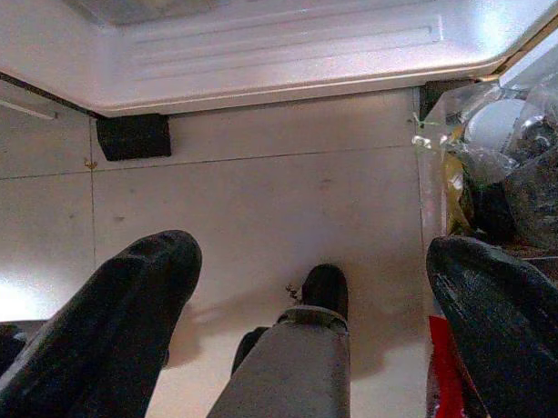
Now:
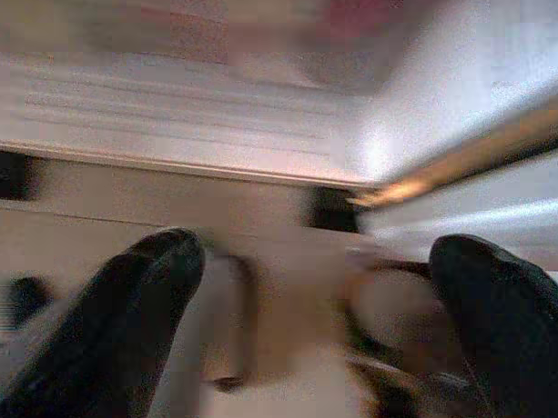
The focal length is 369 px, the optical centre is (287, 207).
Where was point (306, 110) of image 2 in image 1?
[410, 3]
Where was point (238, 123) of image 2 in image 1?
[346, 32]
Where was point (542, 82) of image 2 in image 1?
out of view
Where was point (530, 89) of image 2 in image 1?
out of view
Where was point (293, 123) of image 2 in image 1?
[400, 19]
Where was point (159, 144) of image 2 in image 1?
[278, 69]
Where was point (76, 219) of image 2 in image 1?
[210, 164]
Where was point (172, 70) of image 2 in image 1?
out of view
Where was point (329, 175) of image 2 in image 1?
[445, 61]
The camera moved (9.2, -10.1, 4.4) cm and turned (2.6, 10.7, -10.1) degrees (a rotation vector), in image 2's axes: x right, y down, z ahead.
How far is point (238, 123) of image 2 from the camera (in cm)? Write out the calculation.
Match in image 1: (346, 32)
Lens distortion: small
Corrected for the turn = (346, 32) rotated by (-2.6, -10.7, 10.1) degrees = (304, 62)
Parallax in x = 304 − 238 = 66 px
Pixels from centre = 304 − 287 = 17 px
Depth = (focal length × move right − pixels from centre × move ahead) / parallax = (369 × 9.2 − 17 × 4.4) / 66 = (3394.8 − 74.8) / 66 = 3320 / 66 = 50.3 cm
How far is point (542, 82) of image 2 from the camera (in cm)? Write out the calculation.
Match in image 1: out of view, so can't triangulate
Depth ≈ 23.1 cm
